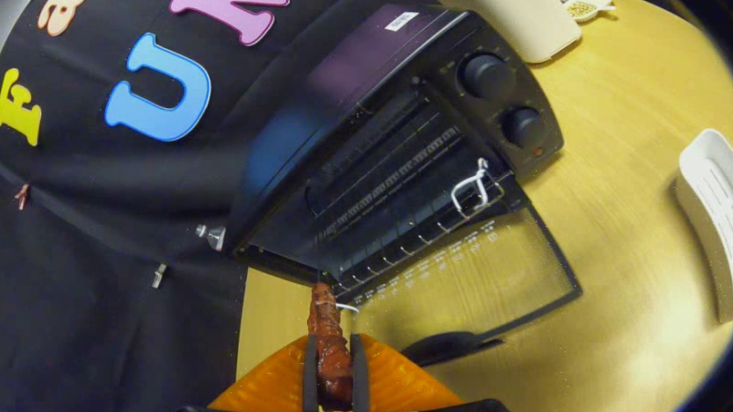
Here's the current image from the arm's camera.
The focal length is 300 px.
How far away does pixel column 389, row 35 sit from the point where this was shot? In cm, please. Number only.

20.2

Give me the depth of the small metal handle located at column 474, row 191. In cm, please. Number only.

25.0

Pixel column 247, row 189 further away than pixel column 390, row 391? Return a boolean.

true

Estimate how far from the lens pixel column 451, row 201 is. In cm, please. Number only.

27.1

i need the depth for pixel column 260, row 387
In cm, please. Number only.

8.0

